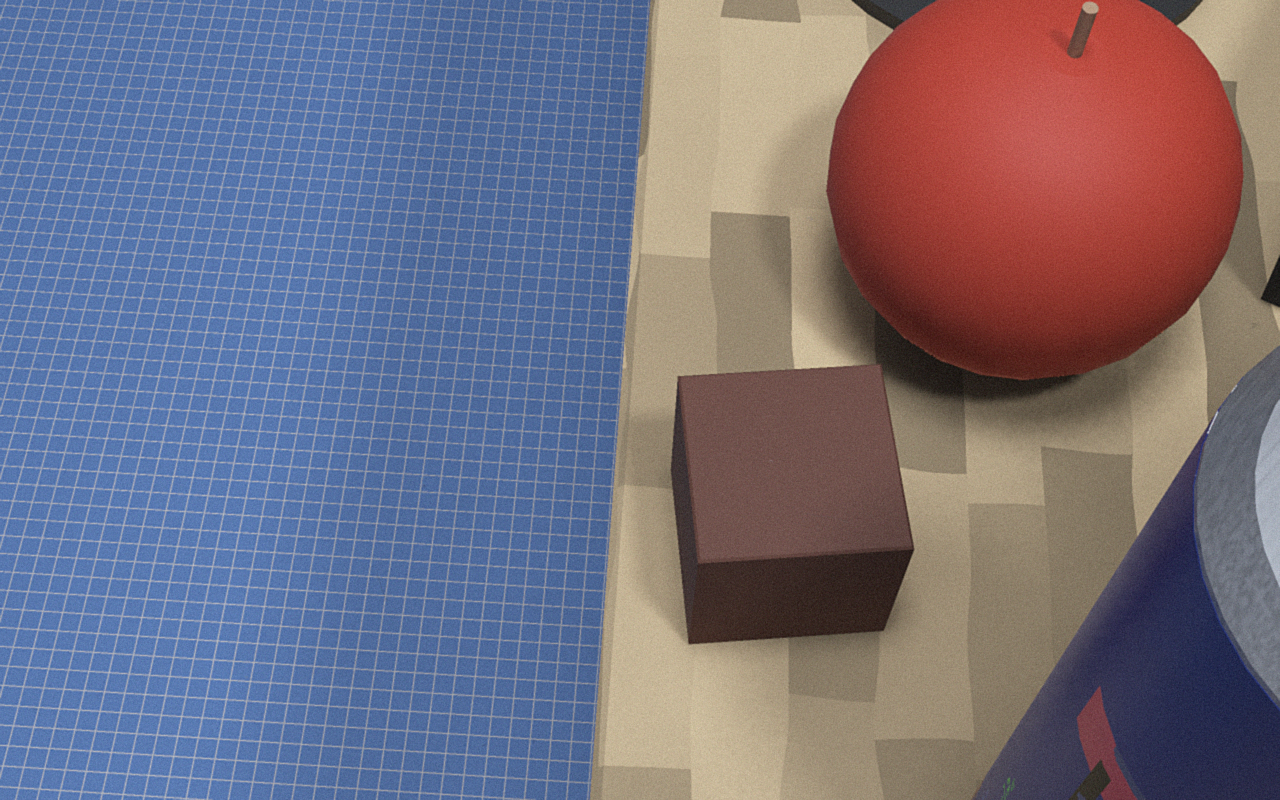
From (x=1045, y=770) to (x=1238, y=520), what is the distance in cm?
6.5

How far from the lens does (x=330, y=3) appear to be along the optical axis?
1484 millimetres

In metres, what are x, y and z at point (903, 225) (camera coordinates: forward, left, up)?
(0.275, -0.043, 0.029)

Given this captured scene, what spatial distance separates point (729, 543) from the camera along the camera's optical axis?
10.18 inches

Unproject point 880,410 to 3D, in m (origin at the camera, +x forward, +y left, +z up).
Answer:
(0.271, -0.039, -0.002)

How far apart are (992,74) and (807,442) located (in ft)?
0.216

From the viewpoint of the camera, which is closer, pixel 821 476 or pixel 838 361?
pixel 821 476

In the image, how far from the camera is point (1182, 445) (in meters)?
0.308

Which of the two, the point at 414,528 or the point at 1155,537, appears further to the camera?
the point at 414,528

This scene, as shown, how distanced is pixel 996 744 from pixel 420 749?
908mm

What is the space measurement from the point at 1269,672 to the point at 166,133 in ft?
4.469

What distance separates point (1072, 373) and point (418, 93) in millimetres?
1202

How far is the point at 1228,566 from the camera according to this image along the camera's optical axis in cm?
15.0

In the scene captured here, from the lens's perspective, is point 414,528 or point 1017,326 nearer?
point 1017,326

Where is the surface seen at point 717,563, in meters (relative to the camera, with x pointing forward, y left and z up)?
(0.258, -0.012, -0.025)

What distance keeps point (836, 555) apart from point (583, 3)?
4.232 feet

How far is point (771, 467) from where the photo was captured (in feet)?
0.871

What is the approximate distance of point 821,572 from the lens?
264 millimetres

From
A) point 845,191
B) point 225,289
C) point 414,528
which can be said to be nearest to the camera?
point 845,191

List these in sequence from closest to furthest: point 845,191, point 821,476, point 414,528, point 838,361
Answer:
point 821,476 → point 845,191 → point 838,361 → point 414,528

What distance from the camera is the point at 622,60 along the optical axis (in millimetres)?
1458

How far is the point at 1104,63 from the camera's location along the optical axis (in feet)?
0.877

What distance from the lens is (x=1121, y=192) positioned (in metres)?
0.263
